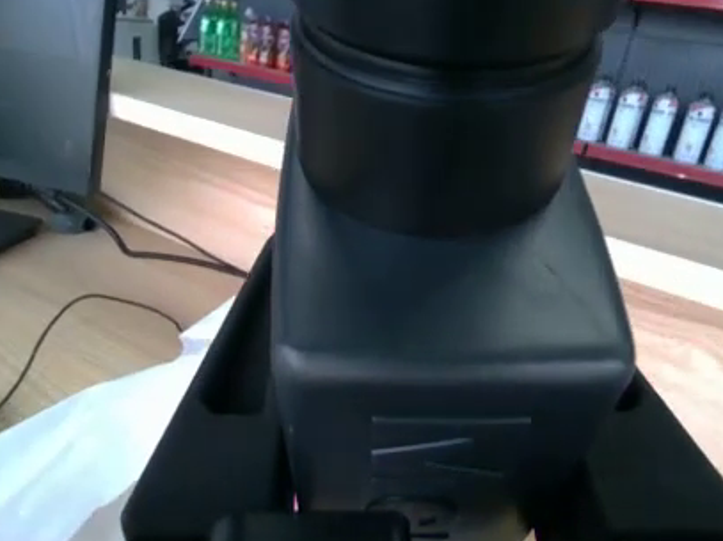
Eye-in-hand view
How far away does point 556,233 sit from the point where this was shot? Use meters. 0.070 meters
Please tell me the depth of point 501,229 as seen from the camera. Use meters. 0.069 meters
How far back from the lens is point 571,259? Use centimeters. 6.8 centimeters
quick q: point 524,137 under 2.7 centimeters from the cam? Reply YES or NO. NO
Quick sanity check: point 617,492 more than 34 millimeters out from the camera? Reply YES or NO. YES
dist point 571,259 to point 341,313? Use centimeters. 2.7 centimeters
